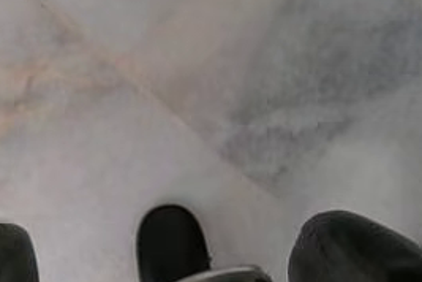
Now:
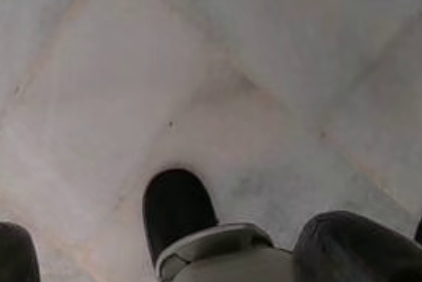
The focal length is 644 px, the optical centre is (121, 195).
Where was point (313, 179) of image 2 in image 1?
out of view
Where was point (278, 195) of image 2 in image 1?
[322, 14]
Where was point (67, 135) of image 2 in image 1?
out of view
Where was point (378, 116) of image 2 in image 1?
out of view
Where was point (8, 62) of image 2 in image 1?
out of view
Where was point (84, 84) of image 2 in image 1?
out of view
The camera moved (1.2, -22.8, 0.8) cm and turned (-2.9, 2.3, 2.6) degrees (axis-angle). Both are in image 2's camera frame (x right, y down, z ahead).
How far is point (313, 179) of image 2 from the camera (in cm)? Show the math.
In image 1: out of view, so can't triangulate
Depth ~ 64.6 cm
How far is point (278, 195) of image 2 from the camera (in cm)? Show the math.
In image 1: (322, 14)
Lens distortion: small
Corrected for the turn = (322, 14) rotated by (2.9, -2.3, -2.6) degrees = (288, -28)
Parallax in y = -28 - 195 = -223 px
Pixels from centre = -28 - 195 = -223 px
Depth = (focal length * move down - pixels from centre * move ahead) / parallax = (644 * (-22.8) - (-223) * 0.8) / (-223) = (-14683.2 - (-178.4)) / (-223) = -14504.8 / (-223) = 65.0 cm
